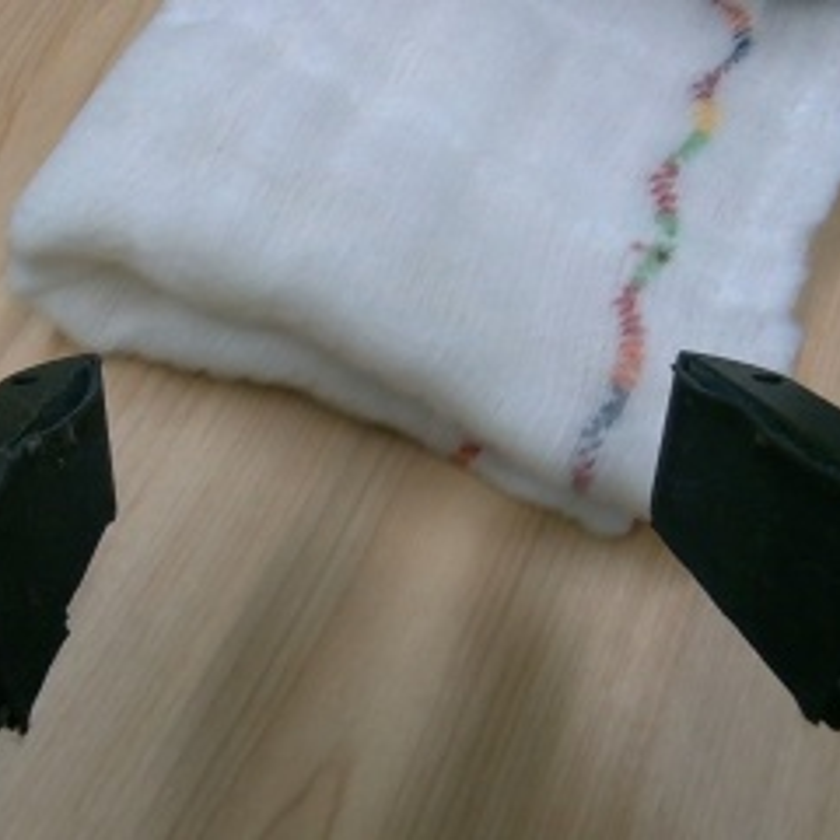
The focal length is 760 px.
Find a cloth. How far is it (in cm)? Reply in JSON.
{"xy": [421, 208], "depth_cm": 13.5}
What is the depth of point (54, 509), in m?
0.08
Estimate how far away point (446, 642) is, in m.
0.12
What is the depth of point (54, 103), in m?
0.18
